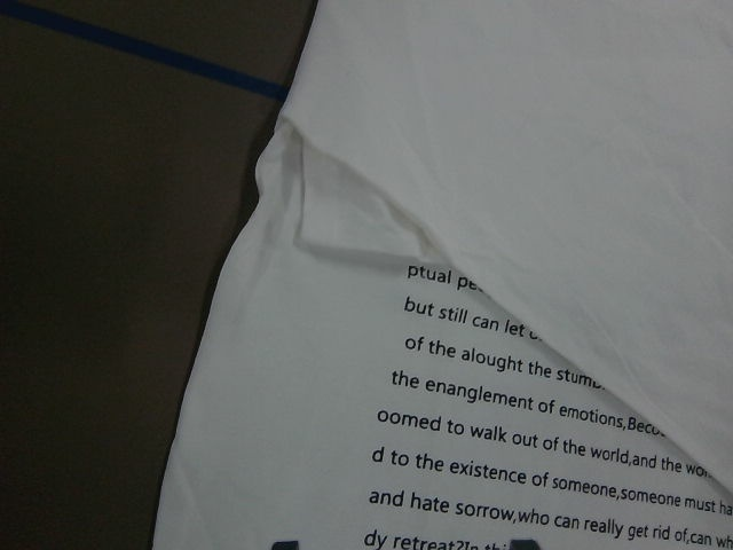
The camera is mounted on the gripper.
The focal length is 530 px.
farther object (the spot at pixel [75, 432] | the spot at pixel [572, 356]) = The spot at pixel [572, 356].
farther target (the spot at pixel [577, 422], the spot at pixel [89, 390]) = The spot at pixel [577, 422].
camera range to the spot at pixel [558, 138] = 37 cm.
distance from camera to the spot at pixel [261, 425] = 28 cm.
